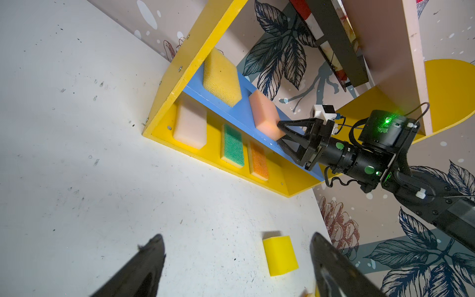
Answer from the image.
Operator: Point the gripper at the yellow sponge at (282, 263): going by the camera picture, up or down?
Options: up | down
Robot: down
Operator: Depth reading at the green sponge at (231, 139)?
Options: 27.4 centimeters | 15.8 centimeters | 47.5 centimeters | 9.1 centimeters
Robot: 47.5 centimeters
Operator: How far are the gripper fingertips from the orange sponge at (266, 116)?
Options: 13.7 centimeters | 28.0 centimeters
Robot: 28.0 centimeters
Operator: What forward distance along the approach axis separates the fingertips from the yellow sponge at (282, 263)?
Options: 16.6 centimeters | 8.6 centimeters
Robot: 16.6 centimeters
Operator: Verify: TCP axis passes within 4.7 centimeters of the white sponge at (190, 126).
Options: No | Yes
Robot: No
Operator: how far left or right do the fingers have to go to be in line with the green sponge at (231, 139)
Robot: Left: 0.8 centimeters.
